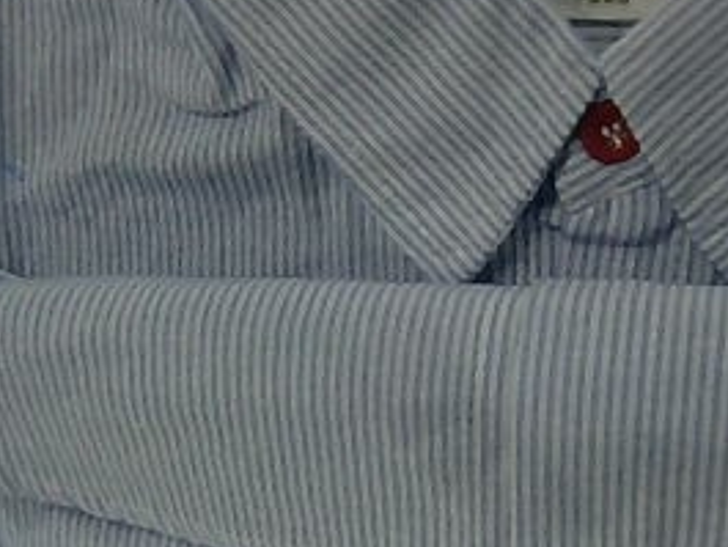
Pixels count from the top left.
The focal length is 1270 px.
- Tell me the distance from the camera to the spot at pixel (570,391). Reply in plain English.
- Somewhere near 22.1 cm.
- From this vantage point, how far off is the spot at pixel (314,171)? Reply in plain English.
- Approximately 26.2 cm.
- the depth at the spot at pixel (37,501)? Reply in plain English.
- Roughly 29.2 cm from the viewpoint.
- Report the depth value at the spot at pixel (429,496). Reply in plain English.
- It's about 23.9 cm away.
